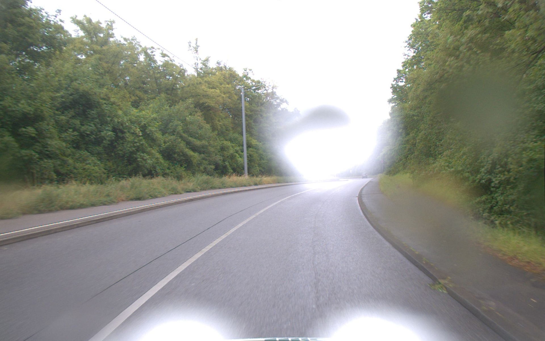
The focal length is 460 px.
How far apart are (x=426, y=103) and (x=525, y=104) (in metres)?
19.1

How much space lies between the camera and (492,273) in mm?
6306

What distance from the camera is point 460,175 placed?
1196 centimetres

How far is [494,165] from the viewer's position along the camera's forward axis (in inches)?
458

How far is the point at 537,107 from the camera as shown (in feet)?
31.8

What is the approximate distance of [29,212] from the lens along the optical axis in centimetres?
1431

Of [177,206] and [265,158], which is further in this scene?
[265,158]

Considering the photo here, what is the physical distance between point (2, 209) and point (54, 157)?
7.67m

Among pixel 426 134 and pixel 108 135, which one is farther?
pixel 426 134

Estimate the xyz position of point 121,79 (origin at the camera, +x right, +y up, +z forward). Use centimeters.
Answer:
(-1569, 851, 4618)

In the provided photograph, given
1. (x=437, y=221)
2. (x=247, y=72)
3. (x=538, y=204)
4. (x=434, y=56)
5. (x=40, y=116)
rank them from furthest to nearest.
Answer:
(x=247, y=72) > (x=40, y=116) > (x=437, y=221) > (x=538, y=204) > (x=434, y=56)

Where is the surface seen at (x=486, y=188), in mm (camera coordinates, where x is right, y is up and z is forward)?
(5790, -552, 12654)

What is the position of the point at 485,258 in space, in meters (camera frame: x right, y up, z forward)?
(3.28, -1.36, 7.22)

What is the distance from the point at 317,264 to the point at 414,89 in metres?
20.9

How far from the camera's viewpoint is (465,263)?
23.0ft

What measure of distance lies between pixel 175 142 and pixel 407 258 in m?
26.6

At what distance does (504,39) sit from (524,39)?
0.62 meters

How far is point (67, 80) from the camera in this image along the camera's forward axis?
25509mm

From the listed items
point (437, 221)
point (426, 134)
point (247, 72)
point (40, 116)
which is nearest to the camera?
point (437, 221)

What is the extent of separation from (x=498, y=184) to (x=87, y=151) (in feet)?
64.4

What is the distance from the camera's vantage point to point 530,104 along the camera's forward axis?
9.63 metres

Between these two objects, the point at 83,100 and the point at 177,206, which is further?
the point at 83,100

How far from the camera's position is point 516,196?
32.8 feet
